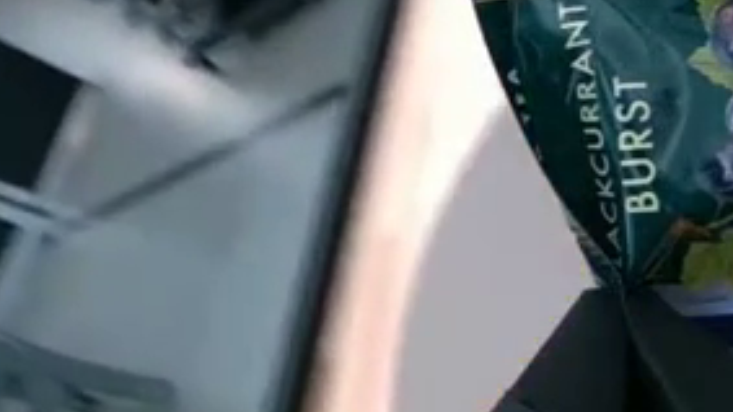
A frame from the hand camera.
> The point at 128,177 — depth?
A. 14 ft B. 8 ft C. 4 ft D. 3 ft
A
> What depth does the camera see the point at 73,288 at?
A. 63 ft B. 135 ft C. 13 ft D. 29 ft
C
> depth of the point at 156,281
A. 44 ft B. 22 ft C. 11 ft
C
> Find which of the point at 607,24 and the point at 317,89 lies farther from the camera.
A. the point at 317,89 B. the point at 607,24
A
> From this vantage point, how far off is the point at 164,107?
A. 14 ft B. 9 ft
A
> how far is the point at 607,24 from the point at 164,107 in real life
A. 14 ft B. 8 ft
A
